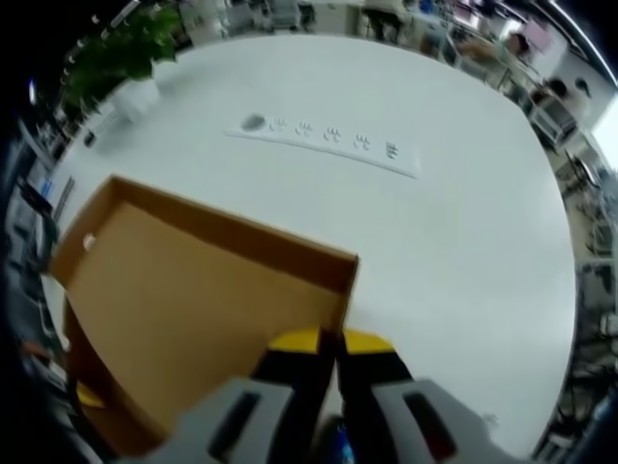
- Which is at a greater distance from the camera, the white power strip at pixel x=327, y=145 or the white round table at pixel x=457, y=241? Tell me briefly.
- The white power strip, by depth.
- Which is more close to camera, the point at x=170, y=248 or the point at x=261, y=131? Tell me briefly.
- The point at x=170, y=248 is nearer the lens.
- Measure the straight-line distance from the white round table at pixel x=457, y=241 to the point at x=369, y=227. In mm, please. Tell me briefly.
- I get 112 mm.
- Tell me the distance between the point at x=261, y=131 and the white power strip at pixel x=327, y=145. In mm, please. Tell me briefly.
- approx 102 mm
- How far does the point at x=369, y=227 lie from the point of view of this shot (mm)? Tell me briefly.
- It's roughly 218 mm from the lens.
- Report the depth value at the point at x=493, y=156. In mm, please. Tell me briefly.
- 259 mm, roughly.
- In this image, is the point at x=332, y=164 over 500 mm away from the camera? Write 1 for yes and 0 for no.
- 0
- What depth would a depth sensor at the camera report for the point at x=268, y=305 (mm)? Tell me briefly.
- Depth: 135 mm.
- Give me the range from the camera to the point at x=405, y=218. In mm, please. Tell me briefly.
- That's 220 mm.
